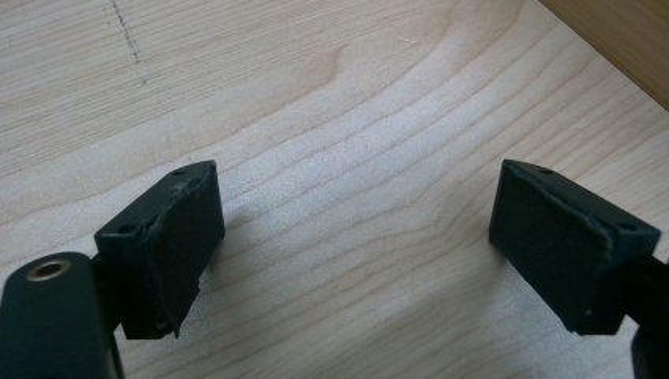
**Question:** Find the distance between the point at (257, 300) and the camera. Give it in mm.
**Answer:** 92 millimeters

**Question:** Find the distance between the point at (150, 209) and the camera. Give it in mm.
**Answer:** 65 millimeters

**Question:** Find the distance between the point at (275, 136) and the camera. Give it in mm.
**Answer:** 114 millimeters

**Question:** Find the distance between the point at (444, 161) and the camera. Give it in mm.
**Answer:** 111 millimeters

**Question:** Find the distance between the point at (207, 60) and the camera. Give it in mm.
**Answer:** 127 millimeters

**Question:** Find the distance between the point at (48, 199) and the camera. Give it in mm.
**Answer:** 103 millimeters

